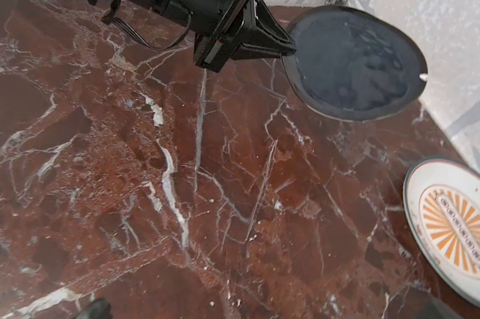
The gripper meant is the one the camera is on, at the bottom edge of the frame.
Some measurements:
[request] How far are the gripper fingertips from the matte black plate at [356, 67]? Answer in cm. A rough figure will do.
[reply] 30
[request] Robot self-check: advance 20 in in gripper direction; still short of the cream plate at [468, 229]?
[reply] no
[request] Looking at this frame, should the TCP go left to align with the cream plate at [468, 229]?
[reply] no
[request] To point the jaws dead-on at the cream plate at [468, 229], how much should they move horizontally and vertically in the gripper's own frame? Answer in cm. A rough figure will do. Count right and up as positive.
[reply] 29, -21
